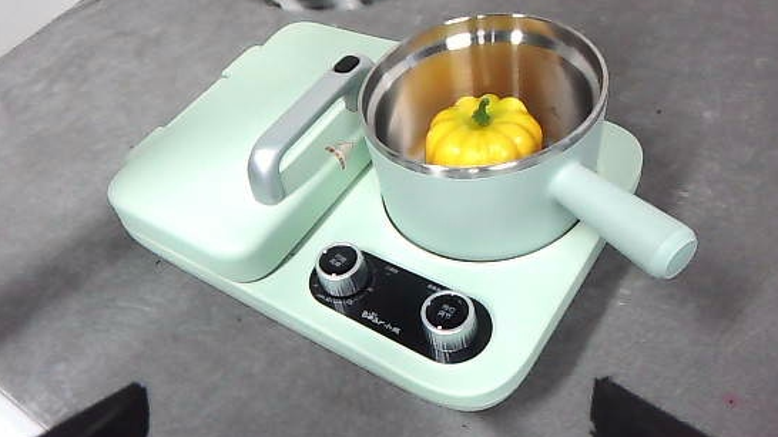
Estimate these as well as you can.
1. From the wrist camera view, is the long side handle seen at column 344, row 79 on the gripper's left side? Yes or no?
yes
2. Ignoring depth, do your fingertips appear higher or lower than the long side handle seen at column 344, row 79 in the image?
lower
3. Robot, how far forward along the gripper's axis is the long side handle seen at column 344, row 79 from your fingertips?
~37.9 centimeters
